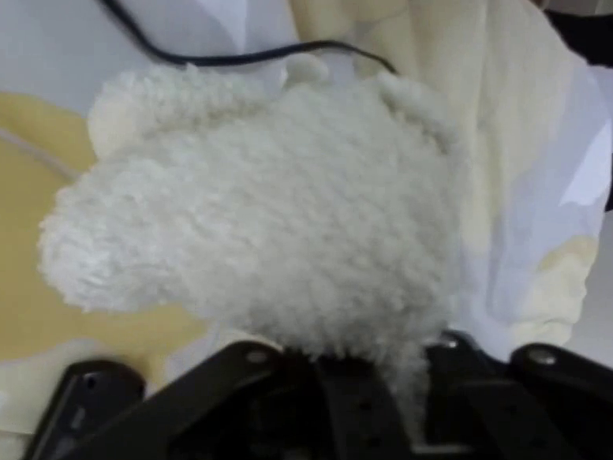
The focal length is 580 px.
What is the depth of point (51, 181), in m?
0.25
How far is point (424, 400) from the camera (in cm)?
11.8
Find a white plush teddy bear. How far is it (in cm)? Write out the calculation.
Pixel: (261, 210)
Edge pixels: (99, 162), (454, 235)
Size in pixels = sqrt((454 - 99)**2 + (235 - 162)**2) = 362 px
Real size ~ 7.7 cm
Distance from the camera = focal length * real size / size in pixels = 580 * 7.7 / 362 = 12.3 cm
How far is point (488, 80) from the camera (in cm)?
48.2
